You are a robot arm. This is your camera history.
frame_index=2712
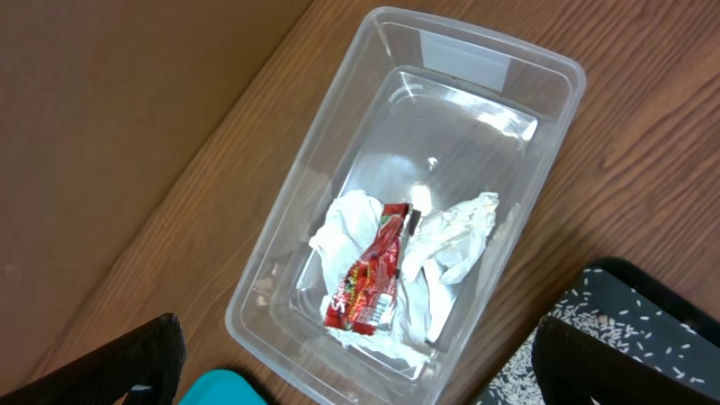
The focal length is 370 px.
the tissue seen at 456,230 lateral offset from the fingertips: 4 inches to the right
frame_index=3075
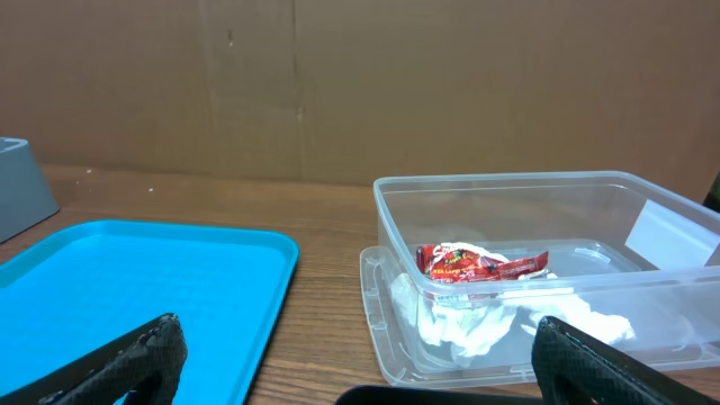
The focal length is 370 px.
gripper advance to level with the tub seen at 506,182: 12 inches
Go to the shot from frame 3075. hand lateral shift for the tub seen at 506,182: 7 inches to the right
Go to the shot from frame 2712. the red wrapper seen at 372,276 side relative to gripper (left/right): right
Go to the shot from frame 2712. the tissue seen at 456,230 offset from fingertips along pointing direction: 9 inches
